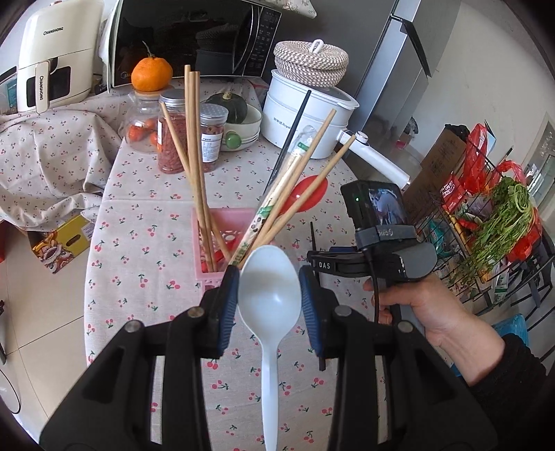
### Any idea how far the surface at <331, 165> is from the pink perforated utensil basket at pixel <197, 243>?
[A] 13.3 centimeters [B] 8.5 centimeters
A

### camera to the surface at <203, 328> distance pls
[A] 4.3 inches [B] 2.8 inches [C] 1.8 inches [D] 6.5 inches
B

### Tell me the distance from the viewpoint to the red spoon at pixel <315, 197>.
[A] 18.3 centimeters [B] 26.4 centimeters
A

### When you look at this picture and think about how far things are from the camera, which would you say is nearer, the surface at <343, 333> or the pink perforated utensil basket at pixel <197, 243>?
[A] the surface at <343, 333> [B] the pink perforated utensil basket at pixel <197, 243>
A

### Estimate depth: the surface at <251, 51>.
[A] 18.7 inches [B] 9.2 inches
A

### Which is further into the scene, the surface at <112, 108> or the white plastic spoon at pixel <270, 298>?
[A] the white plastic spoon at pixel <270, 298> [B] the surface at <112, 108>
B

